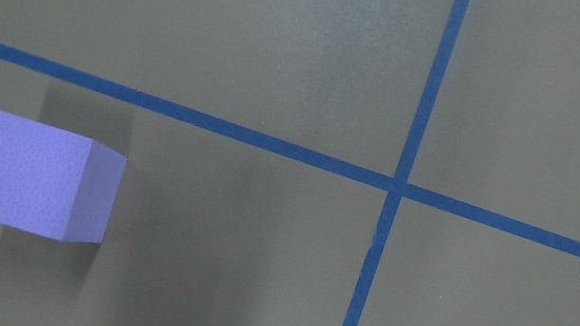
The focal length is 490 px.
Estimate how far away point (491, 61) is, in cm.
34.0
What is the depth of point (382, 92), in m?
0.34
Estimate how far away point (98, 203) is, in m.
0.31
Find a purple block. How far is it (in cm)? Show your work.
Position in the image: (41, 179)
Edge pixels: (28, 231), (59, 129)
Size in pixels = √((59 - 28)² + (231 - 129)²) = 107 px
Actual size ≈ 6.0 cm
Distance from the camera = focal length × actual size / size in pixels = 490 × 6.0 / 107 = 27.5 cm
